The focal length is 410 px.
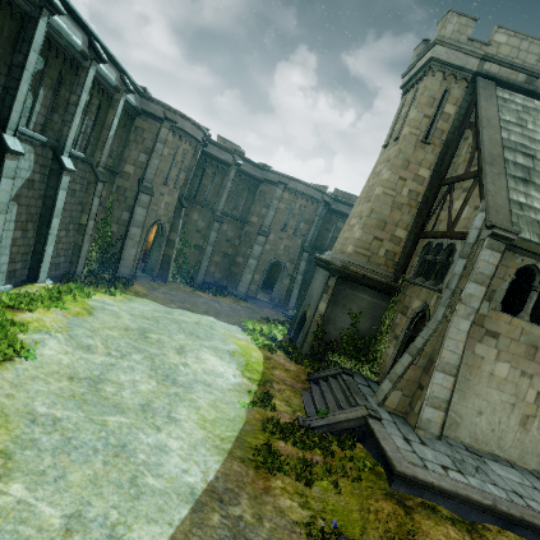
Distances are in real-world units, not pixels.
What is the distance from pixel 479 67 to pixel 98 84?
16.5m

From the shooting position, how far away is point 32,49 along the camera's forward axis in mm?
11598

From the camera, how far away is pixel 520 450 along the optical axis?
1397 centimetres

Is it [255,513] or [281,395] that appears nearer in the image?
[255,513]

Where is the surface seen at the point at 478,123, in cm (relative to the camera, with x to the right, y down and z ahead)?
(821, -590, 1736)

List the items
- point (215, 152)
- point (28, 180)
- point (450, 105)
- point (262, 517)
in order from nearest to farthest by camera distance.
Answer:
point (262, 517), point (28, 180), point (450, 105), point (215, 152)

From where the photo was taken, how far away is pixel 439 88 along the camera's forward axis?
746 inches

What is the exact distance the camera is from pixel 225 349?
16.5 m

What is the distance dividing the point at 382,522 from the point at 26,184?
1505 cm

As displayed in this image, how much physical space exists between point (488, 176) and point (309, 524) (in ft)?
40.6

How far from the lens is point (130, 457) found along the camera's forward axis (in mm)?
8213

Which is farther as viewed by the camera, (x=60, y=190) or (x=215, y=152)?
(x=215, y=152)

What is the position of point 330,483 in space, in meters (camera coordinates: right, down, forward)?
(1.42, 5.26, 10.35)

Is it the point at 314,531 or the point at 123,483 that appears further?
the point at 314,531

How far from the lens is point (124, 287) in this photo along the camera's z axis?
21.2m

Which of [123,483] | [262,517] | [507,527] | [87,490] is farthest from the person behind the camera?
[507,527]

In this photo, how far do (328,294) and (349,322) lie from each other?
1586 mm

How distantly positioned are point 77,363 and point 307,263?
2631 centimetres

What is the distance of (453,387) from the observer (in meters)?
13.4

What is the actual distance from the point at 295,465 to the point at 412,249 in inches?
473

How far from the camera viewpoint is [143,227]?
77.0 ft

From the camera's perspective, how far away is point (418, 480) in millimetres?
10274

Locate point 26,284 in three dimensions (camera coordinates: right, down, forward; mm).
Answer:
(-9849, 557, 15472)
